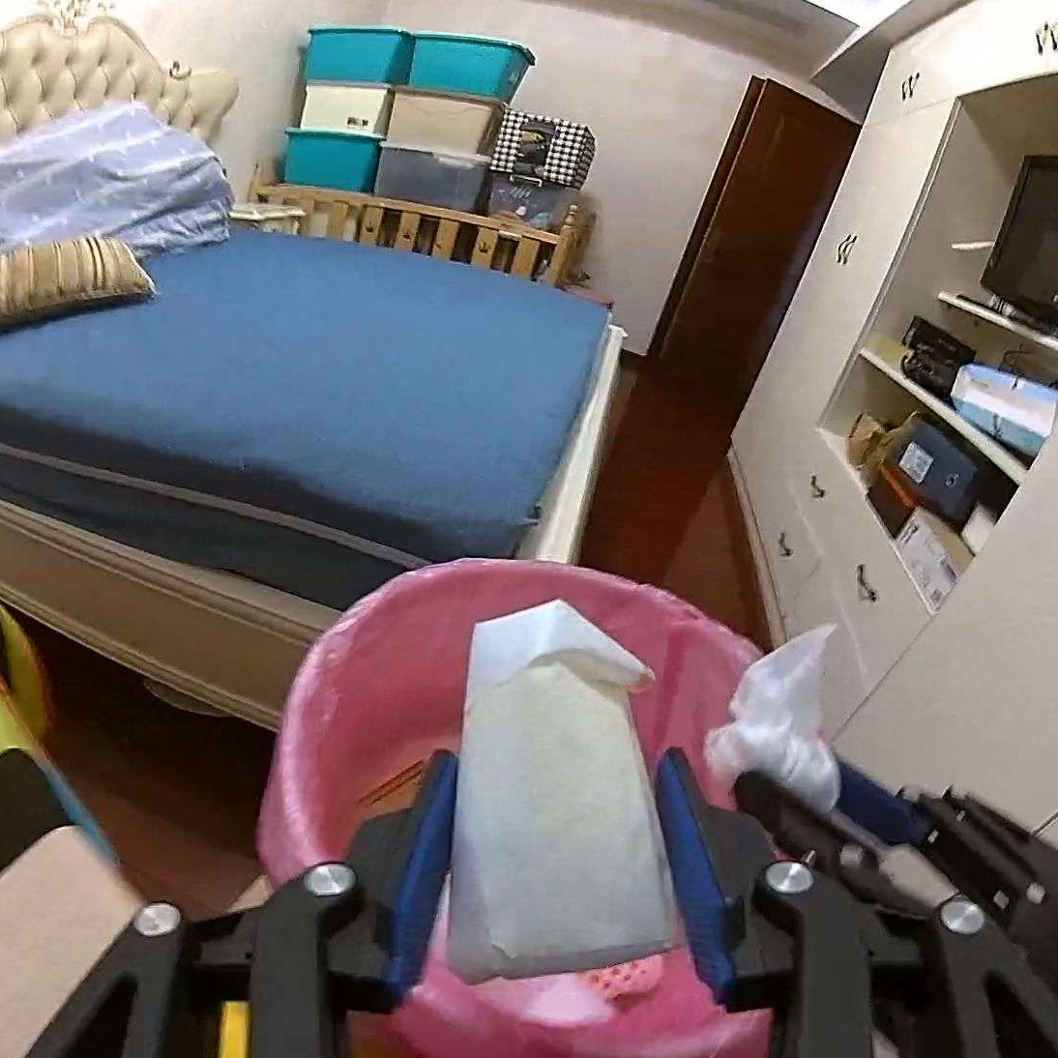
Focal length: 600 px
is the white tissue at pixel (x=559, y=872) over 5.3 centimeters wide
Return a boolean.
false
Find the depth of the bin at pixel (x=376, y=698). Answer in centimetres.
26.2 centimeters
